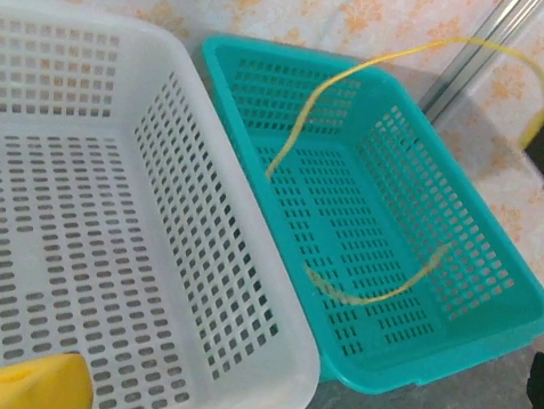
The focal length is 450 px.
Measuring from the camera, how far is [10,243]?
334 millimetres

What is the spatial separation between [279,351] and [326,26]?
364 millimetres

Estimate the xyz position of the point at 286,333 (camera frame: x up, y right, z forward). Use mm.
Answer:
(-78, 9, 270)

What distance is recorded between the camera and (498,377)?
45.6 cm

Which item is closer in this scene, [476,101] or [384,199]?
[384,199]

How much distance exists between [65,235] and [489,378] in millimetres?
427

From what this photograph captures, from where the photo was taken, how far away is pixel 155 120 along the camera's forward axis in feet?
1.337

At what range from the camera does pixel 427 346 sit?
0.435 metres

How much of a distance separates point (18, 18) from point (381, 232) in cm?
40.0

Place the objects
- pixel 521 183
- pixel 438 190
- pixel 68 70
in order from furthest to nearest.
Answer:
pixel 521 183
pixel 438 190
pixel 68 70

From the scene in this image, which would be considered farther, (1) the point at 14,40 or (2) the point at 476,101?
(2) the point at 476,101

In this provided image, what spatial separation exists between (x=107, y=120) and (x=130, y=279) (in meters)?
0.167

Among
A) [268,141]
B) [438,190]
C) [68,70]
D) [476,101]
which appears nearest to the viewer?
[68,70]

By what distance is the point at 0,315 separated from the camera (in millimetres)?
303

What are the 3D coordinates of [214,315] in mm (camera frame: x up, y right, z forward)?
(-80, -40, 324)

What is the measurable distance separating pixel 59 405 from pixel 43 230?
0.296m

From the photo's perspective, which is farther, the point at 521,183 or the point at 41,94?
the point at 521,183

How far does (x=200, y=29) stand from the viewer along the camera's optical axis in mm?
436

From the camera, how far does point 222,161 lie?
33.5 cm

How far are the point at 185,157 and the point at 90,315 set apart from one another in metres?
0.138

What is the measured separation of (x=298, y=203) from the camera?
48.9 cm

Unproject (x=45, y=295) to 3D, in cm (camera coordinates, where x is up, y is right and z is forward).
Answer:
(-6.3, -15.8, 32.1)

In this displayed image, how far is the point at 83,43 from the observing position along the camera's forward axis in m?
0.385
